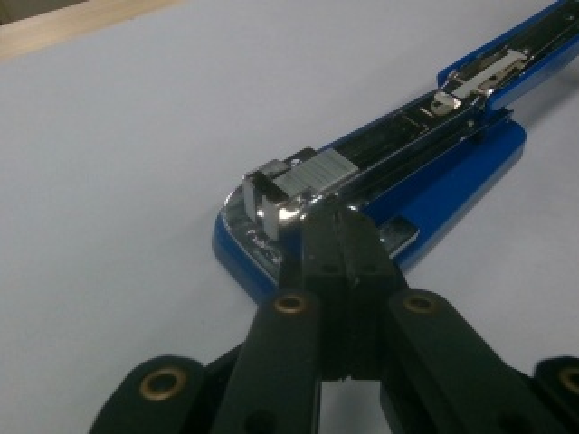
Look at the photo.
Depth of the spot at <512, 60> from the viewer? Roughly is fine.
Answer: The depth is 0.16 meters.
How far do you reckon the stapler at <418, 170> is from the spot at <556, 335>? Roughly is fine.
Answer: I get 0.07 meters.
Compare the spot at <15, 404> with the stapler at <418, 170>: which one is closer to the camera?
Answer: That would be the spot at <15, 404>.
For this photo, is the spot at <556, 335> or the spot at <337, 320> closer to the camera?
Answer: It looks like the spot at <337, 320> is nearer.
